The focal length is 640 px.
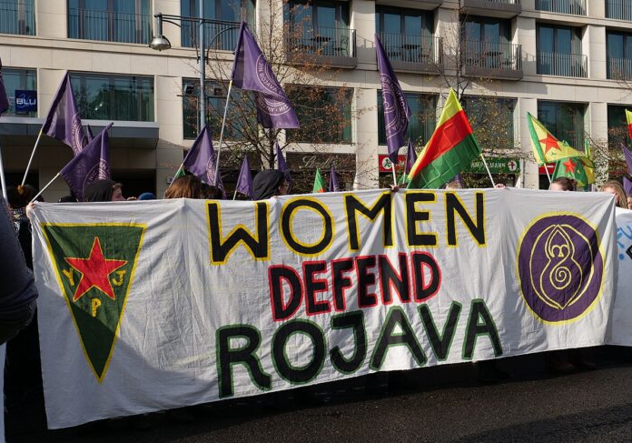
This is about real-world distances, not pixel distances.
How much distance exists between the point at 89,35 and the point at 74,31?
1.60 ft

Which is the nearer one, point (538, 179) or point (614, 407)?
point (614, 407)

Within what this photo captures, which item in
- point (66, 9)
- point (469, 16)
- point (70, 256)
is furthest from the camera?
point (469, 16)

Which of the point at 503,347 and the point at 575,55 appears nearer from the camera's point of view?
the point at 503,347

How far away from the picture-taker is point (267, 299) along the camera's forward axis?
4586 millimetres

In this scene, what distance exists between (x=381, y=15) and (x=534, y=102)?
24.5 feet

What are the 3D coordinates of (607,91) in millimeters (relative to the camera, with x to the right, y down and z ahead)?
(12963, -5765, 28535)

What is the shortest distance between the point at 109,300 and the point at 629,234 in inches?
189

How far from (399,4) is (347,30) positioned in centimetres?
268

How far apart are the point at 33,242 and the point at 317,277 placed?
6.40 feet

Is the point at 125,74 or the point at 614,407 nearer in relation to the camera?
the point at 614,407

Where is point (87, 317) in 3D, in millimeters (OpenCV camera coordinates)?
(-1463, 611, 4117)

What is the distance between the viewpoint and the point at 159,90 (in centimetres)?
2188

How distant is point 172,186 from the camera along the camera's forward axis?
480 cm

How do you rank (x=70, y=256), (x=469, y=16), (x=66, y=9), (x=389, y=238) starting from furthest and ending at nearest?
(x=469, y=16) → (x=66, y=9) → (x=389, y=238) → (x=70, y=256)

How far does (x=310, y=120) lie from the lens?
21315mm

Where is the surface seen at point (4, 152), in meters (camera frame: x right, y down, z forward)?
(-10.05, -2.22, 20.70)

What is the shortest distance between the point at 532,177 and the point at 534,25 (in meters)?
6.51

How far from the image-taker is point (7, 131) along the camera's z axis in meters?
19.0

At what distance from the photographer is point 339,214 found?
4.89 metres

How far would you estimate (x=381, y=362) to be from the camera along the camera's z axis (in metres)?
4.84

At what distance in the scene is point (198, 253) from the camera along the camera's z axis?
4.44m

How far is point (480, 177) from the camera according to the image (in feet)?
81.3
